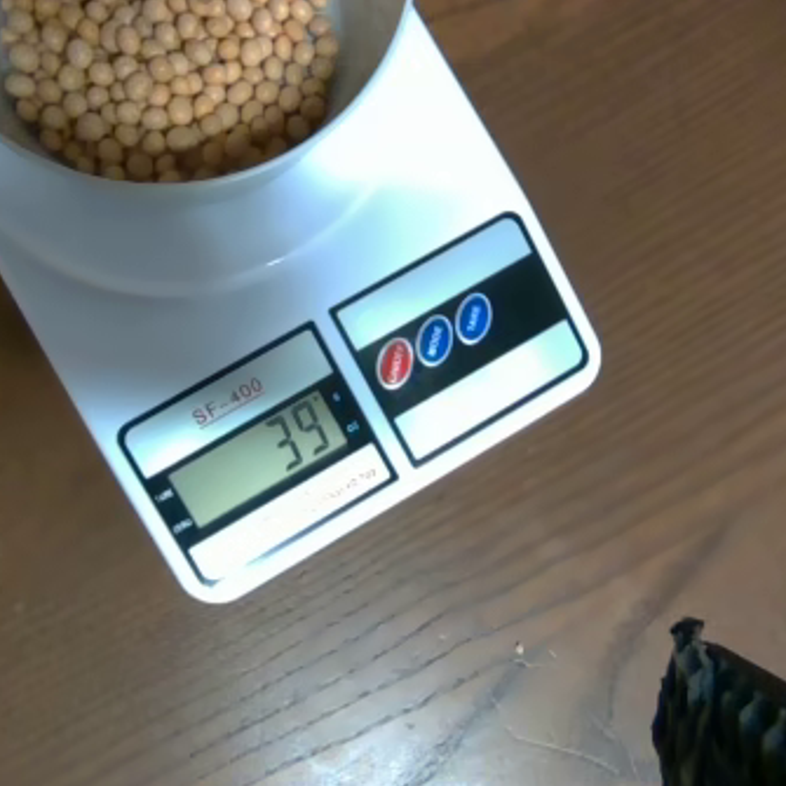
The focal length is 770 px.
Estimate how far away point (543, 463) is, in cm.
25.5
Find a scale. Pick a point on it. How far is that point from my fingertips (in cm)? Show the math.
Where the fingertips would meet: pixel (301, 686), depth ≈ 9.5 cm
Scale: pixel (477, 167), depth ≈ 23.8 cm
Forward = object depth - fingertip depth = 23.8 - 9.5 = 14.3 cm
Right of the fingertips ≈ 5.4 cm
Down from the fingertips ≈ -11.2 cm
Total distance = √(forward² + right² + down²) = √(14.3² + 5.4² + (-11.2)²) = 18.9 cm
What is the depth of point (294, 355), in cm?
22.9
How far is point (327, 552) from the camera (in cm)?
24.7
